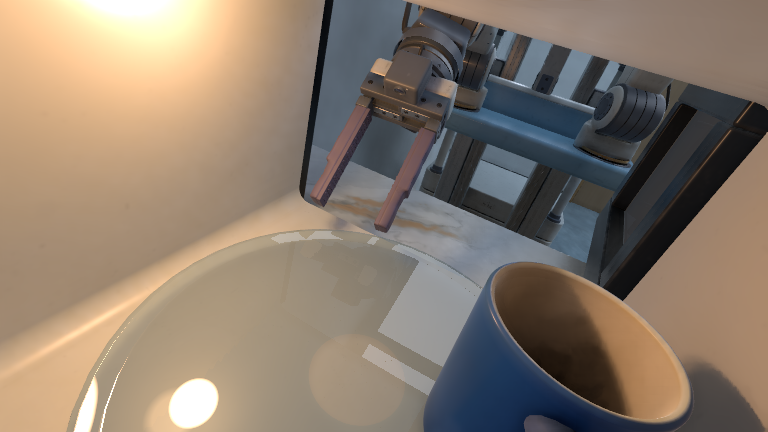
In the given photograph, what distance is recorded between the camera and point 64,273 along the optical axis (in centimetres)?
17.9

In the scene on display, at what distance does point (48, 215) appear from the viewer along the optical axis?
161mm

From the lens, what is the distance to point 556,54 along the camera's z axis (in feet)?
2.782

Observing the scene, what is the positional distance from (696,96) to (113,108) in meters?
0.541

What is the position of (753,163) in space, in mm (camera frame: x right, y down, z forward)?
(215, -31, 199)

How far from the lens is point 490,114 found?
889mm

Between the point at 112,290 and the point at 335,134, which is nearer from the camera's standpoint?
the point at 112,290

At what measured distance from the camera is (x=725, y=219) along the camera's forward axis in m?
0.201

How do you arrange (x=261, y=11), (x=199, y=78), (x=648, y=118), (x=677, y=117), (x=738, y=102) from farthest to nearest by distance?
(x=648, y=118) > (x=677, y=117) > (x=738, y=102) > (x=261, y=11) > (x=199, y=78)

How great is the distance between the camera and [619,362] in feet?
0.519

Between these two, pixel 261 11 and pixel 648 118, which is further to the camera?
pixel 648 118

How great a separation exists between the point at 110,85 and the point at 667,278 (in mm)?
341

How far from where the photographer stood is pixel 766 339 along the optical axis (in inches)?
5.68

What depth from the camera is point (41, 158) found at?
0.149 metres

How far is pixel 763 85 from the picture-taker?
73 millimetres

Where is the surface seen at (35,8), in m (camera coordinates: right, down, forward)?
(-0.131, -0.078, 0.128)

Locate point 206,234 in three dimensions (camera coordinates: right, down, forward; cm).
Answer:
(-13.7, 1.4, 26.4)

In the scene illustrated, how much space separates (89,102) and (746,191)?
1.131 feet

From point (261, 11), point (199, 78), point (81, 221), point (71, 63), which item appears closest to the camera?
point (71, 63)

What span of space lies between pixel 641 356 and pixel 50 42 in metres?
0.277

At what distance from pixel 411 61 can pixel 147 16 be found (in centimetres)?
19.1

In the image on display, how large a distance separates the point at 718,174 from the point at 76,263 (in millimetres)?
411

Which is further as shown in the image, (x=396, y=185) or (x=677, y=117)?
(x=677, y=117)
